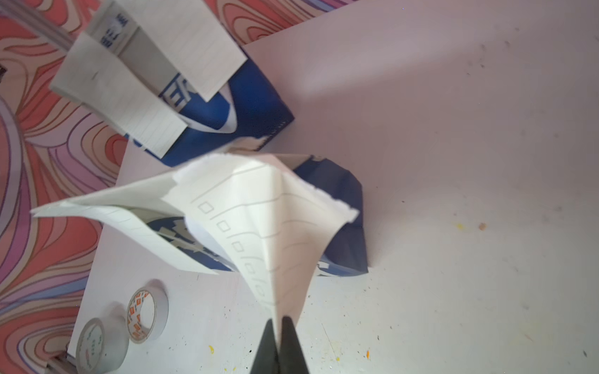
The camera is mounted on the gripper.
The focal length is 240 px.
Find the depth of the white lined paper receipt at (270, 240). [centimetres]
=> 8.7 cm
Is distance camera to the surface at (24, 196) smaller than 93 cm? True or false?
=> True
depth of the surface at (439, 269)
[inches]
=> 11.2 in
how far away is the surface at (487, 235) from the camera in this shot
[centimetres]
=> 27.6 cm
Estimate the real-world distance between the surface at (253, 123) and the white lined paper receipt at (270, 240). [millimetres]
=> 332 mm
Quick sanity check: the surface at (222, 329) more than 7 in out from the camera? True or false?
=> True
